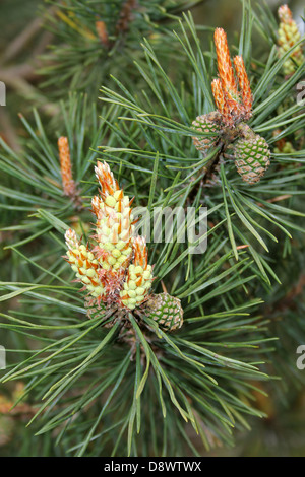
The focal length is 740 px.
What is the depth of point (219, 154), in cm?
27.2
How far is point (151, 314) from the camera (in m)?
0.26
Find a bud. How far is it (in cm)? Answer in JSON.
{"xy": [66, 166], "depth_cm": 30.5}
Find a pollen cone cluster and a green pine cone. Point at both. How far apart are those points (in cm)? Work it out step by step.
Pollen cone cluster: at (111, 251), depth ≈ 24.0 cm
Green pine cone: at (251, 157), depth ≈ 25.8 cm
Difference across the image ≈ 5.8 cm
Depth difference = 25.8 - 24.0 = 1.8 cm
Total distance = √(difference across the image² + depth difference²) = √(5.8² + 1.8²) = 6.1 cm
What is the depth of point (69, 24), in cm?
40.4
